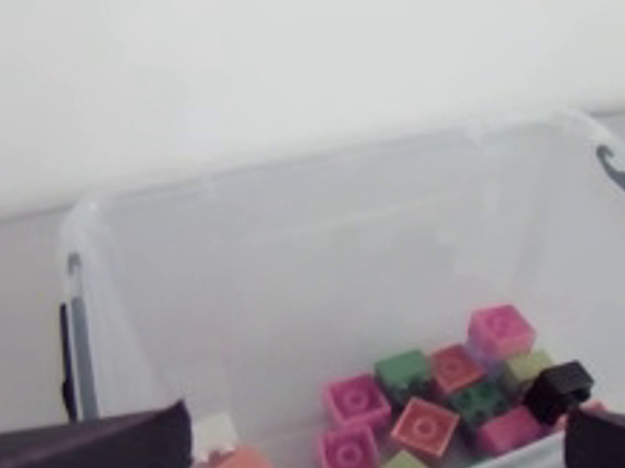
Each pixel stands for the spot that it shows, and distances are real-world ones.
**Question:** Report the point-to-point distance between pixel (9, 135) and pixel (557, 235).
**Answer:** 17.7 inches or so.

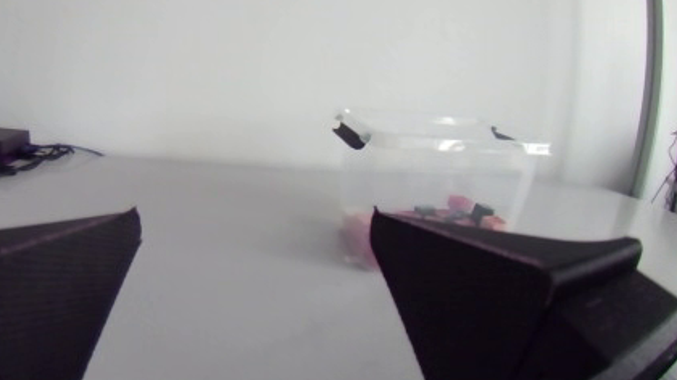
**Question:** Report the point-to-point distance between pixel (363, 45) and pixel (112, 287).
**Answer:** 30.3 inches or so.

